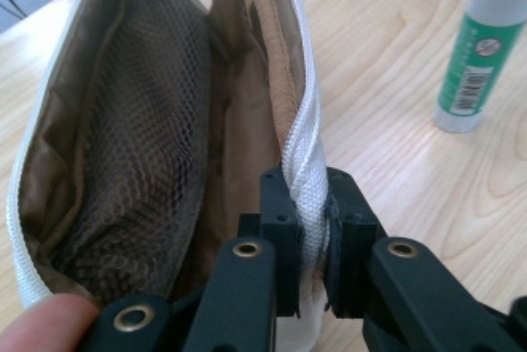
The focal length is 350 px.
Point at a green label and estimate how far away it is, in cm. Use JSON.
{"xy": [486, 42], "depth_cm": 15.2}
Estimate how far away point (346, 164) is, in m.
0.206
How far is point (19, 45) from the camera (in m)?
0.351
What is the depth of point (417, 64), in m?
0.237
